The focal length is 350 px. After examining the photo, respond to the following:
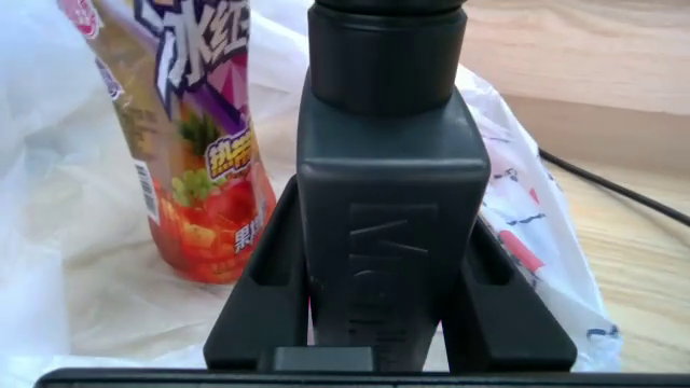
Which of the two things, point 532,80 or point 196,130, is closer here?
point 196,130

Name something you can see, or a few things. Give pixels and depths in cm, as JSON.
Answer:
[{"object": "bottle", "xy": [183, 140], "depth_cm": 13.7}, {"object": "bag", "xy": [65, 280], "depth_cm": 17.5}, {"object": "scanner", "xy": [383, 216], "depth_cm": 6.7}]

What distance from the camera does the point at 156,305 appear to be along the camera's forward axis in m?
0.172

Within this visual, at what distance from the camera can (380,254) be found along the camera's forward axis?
0.243 ft

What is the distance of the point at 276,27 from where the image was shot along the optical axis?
0.223 metres

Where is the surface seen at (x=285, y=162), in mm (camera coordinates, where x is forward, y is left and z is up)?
(273, 44, 26)

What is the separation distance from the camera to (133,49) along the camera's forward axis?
0.113m

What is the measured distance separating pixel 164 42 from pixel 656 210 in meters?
0.297

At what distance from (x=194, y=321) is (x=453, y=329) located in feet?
0.421

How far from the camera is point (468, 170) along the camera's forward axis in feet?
0.202

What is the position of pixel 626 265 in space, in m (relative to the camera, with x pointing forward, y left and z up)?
(0.196, -0.159, -0.038)

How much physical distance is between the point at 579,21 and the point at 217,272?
395 mm

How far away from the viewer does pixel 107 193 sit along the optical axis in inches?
7.82

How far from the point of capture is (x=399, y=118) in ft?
0.229

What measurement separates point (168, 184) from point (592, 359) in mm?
167

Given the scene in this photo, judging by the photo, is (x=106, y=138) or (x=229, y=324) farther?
(x=106, y=138)

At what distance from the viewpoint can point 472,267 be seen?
0.289 ft
